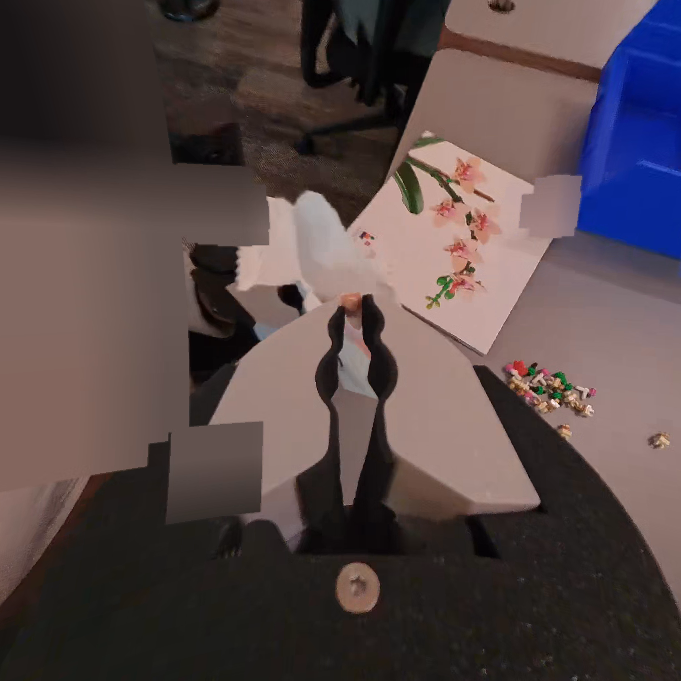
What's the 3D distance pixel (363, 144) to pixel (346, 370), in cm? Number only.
130.7
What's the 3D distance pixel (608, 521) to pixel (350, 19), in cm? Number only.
97.6
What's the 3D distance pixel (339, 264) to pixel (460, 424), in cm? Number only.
9.9
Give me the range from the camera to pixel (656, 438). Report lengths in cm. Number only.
29.5
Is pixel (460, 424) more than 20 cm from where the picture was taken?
nope
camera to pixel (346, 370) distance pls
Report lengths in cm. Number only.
21.0
